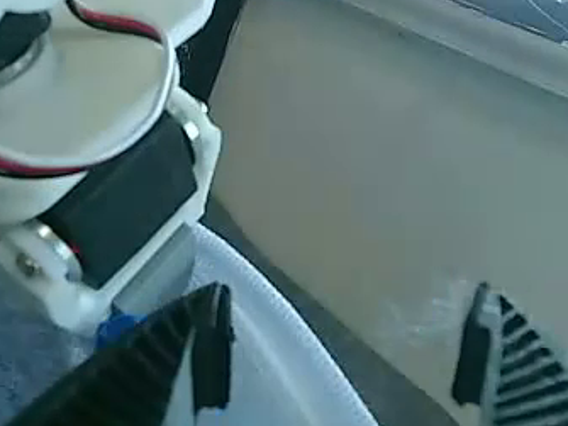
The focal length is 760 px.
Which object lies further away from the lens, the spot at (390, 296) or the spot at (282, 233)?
spot at (282, 233)
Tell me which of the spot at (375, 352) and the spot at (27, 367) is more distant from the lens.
spot at (375, 352)
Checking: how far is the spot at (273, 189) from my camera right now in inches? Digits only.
28.6
